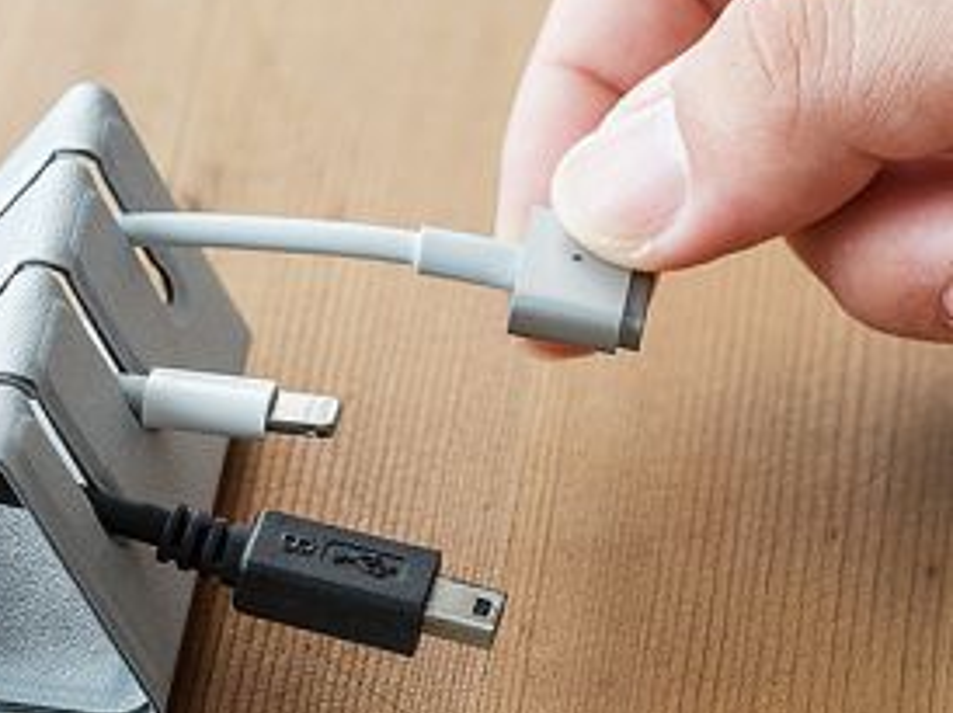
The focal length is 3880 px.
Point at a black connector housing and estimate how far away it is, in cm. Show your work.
Location: (335, 582)
Edges: (241, 558), (426, 603)
Size in the image = sqrt((426 - 241)^2 + (603 - 558)^2) = 190 px
Real size: about 1.9 cm
Depth = focal length * real size / size in the image = 3880 * 1.9 / 190 = 38.8 cm
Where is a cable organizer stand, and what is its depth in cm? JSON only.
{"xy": [46, 439], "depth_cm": 38.9}
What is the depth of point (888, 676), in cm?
41.1
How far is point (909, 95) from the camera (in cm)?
39.7
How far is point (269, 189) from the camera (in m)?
0.46
